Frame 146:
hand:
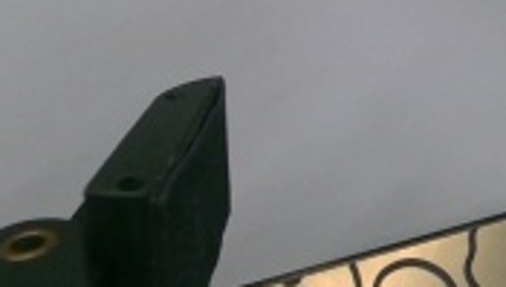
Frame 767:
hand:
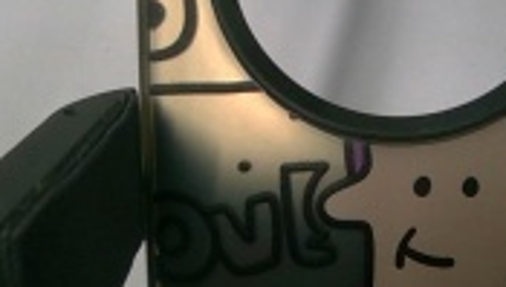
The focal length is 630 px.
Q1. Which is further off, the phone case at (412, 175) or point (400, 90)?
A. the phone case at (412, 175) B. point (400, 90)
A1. B

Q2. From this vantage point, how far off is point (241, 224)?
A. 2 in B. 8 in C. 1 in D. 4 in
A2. D

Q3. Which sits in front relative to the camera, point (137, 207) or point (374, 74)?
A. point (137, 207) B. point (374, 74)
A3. A

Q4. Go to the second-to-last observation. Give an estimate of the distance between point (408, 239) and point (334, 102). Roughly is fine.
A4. 2 in

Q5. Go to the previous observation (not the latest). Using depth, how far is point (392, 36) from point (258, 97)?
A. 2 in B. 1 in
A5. A

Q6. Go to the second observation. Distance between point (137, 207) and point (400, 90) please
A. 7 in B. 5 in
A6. B

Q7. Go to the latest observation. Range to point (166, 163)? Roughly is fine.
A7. 4 in

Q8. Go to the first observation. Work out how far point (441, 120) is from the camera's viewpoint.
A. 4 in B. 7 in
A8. B

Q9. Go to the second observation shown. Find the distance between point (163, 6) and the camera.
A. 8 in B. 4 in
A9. B

